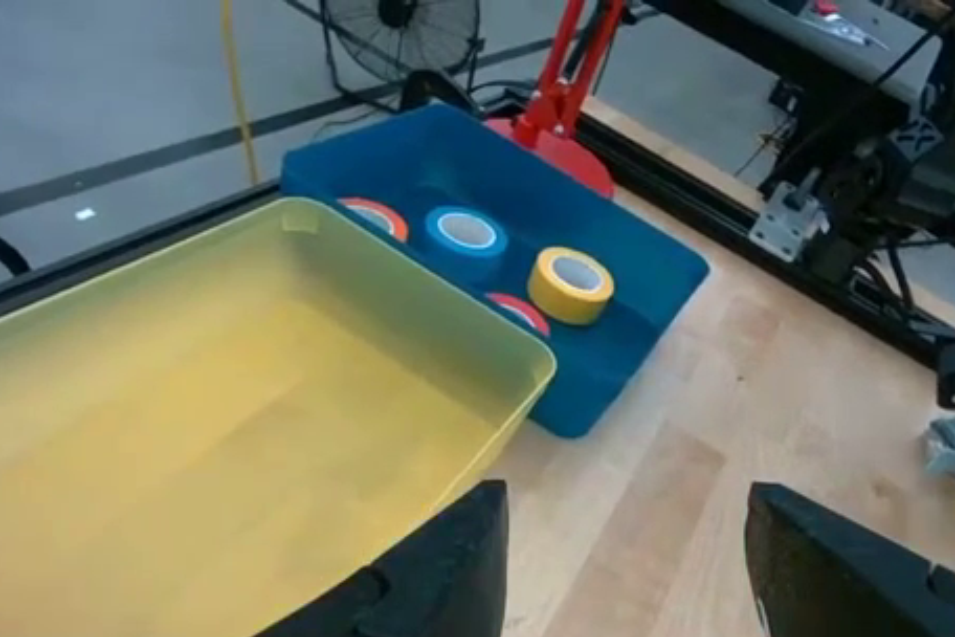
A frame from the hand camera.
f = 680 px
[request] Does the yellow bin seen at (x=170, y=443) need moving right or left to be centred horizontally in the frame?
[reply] right
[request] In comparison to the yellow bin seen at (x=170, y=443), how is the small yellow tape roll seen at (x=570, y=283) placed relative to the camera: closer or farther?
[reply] farther
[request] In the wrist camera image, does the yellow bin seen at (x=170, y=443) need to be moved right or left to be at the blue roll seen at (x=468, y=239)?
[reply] right
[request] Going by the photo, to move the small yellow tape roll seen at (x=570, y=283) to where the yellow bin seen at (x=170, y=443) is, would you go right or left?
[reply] left
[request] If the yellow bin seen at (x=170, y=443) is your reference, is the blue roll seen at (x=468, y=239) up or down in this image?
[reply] up
